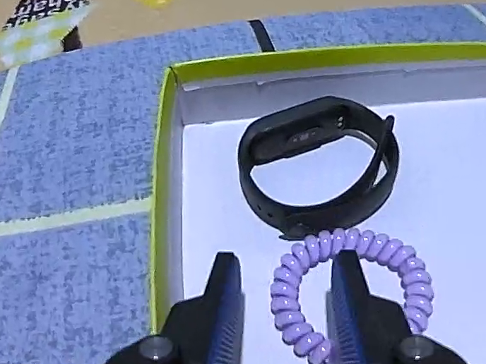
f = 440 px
width across the black wristband ... 0.062 meters
